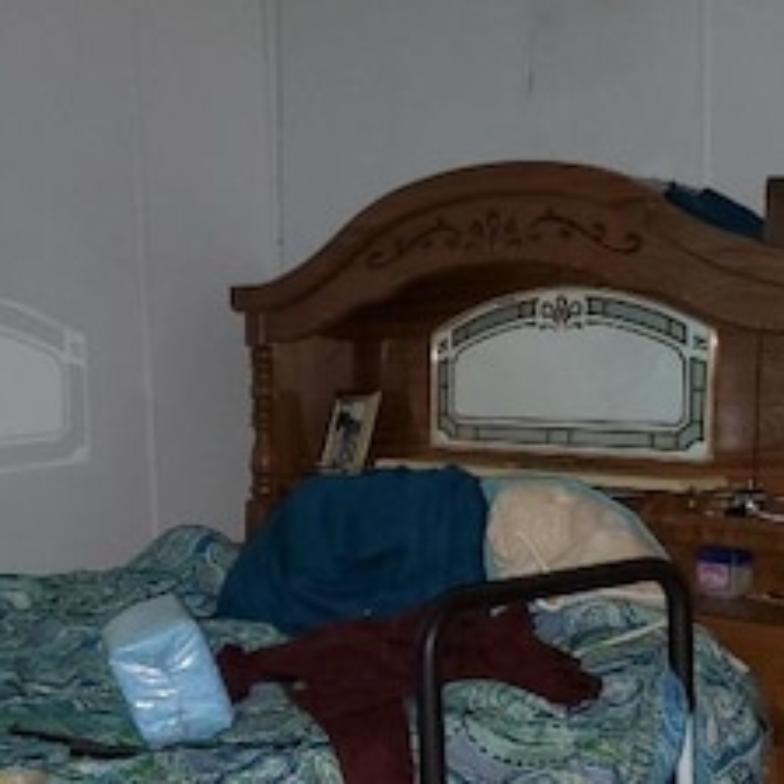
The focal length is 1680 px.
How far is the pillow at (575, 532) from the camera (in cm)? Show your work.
Endpoints: (486, 535), (664, 549)
Real span ≈ 31.9 cm
Apparent span = √((664 − 486)² + (549 − 535)²) = 179 px
Distance = focal length × real span ÷ apparent span = 1680 × 31.9 ÷ 179 = 299.4 cm
